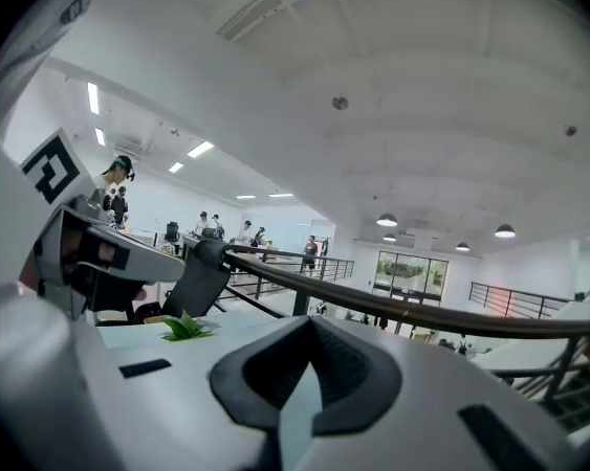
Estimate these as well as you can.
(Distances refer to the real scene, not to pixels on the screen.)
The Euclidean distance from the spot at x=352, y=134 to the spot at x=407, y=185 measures 2.21 m.
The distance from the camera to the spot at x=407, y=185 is 3.64 m.
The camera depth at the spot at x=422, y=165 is 2.79 m.
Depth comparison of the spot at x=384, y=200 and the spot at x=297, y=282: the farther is the spot at x=384, y=200.
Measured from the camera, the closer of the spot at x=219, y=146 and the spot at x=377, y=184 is the spot at x=219, y=146.
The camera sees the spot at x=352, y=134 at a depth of 2.80 m.
